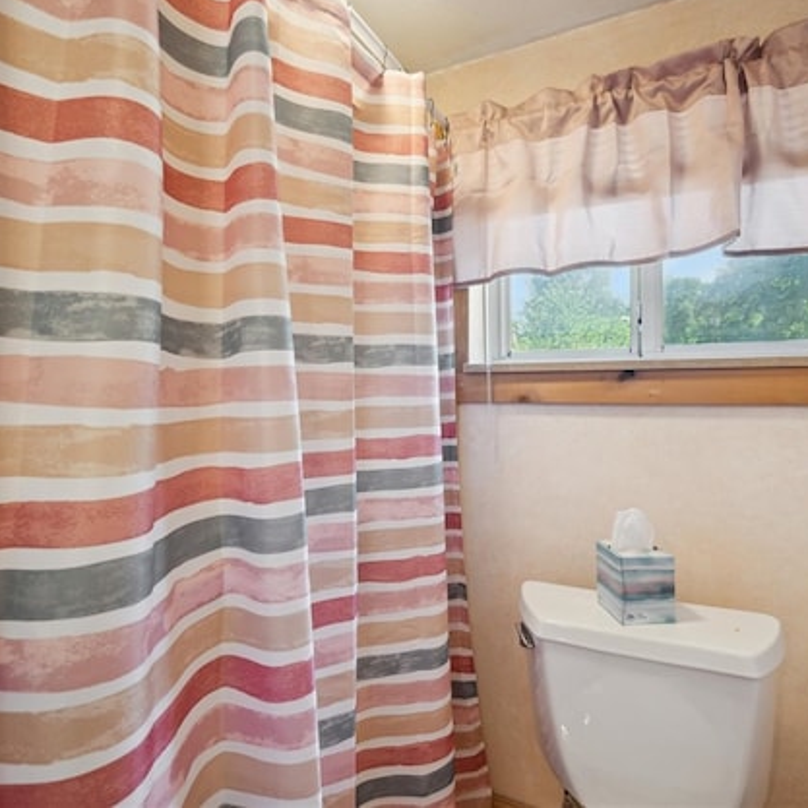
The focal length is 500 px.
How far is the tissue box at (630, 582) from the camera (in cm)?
91.3
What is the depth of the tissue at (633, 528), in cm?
96.2
